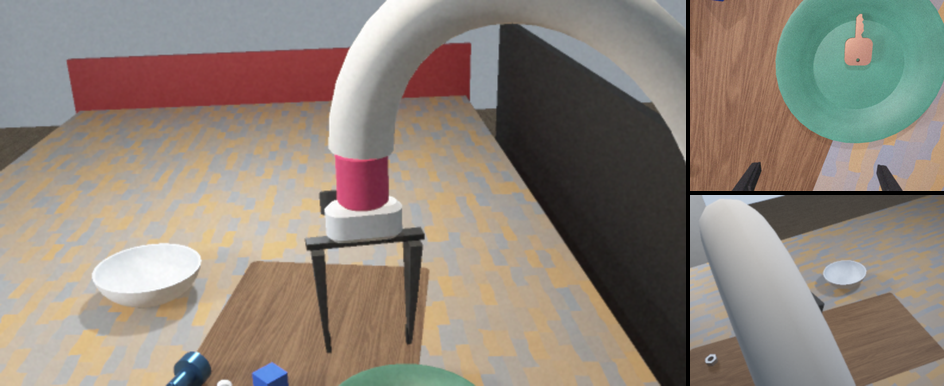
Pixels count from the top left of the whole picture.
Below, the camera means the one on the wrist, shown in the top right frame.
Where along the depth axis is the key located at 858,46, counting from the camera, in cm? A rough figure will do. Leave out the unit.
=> 20
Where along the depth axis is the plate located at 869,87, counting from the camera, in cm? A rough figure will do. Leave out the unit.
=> 22
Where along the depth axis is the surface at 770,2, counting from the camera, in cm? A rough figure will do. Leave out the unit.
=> 20
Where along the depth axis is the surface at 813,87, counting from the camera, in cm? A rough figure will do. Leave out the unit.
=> 22
